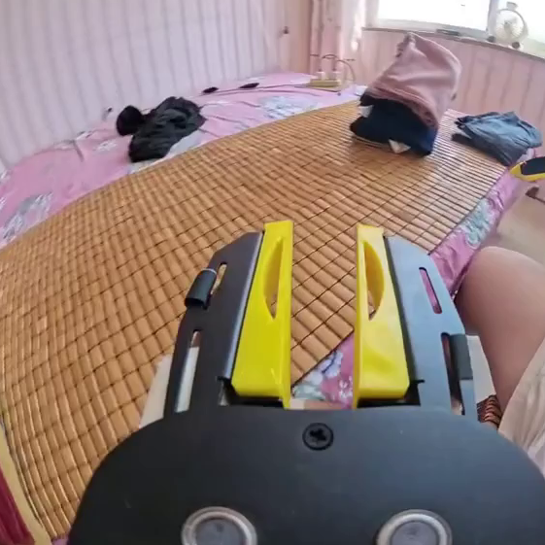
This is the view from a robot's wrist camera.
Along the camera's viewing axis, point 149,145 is 805 mm out.
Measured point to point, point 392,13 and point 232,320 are 2314 mm apart.
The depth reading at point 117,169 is 803 mm.
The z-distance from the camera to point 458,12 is 901 mm.
